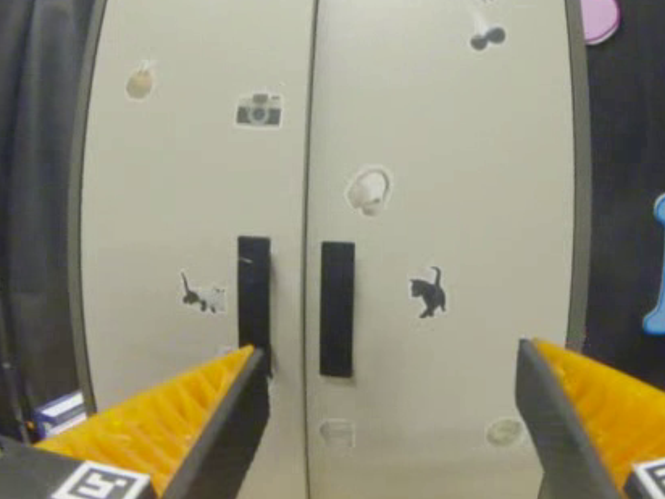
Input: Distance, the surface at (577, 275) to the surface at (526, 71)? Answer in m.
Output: Approx. 0.237 m.
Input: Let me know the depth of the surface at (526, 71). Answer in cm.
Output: Approx. 45.1 cm.
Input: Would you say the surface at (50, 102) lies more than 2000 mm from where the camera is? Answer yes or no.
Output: No.
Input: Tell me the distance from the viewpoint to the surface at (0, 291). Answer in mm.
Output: Approx. 940 mm.
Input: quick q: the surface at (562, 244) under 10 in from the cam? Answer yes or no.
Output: No.
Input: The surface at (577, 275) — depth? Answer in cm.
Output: Approx. 47.4 cm.
